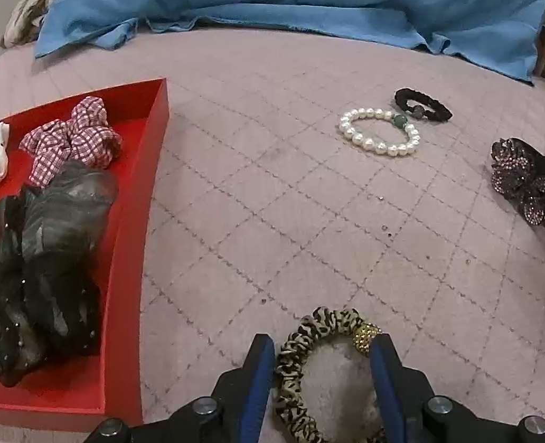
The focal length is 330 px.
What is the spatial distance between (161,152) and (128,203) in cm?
9.6

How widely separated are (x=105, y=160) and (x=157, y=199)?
0.166ft

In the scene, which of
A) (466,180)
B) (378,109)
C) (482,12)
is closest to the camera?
(466,180)

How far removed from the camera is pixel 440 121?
27.9cm

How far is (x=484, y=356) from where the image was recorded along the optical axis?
12.1cm

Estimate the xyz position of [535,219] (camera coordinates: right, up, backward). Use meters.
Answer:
(0.193, 0.007, -0.184)

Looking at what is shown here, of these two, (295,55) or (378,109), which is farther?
(295,55)

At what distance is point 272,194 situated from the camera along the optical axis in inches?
7.63

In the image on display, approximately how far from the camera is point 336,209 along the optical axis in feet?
0.612

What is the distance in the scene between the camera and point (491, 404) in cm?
10.4

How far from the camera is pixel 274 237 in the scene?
17.0 centimetres

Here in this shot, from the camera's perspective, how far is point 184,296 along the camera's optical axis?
14.4 centimetres

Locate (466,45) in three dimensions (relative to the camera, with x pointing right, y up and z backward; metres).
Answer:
(0.354, 0.360, -0.480)

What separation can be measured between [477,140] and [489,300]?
0.190 meters

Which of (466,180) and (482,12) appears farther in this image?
(482,12)

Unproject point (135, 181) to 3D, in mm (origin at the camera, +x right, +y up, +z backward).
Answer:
(-69, 21, -152)

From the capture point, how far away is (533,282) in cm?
15.0

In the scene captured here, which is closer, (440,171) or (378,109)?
(440,171)

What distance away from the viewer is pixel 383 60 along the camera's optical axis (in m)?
0.384

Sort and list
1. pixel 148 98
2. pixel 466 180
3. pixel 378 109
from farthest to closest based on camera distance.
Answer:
pixel 378 109
pixel 148 98
pixel 466 180

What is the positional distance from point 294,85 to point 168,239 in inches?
8.27

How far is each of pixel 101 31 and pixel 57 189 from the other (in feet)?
1.579

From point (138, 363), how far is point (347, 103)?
26.6 centimetres
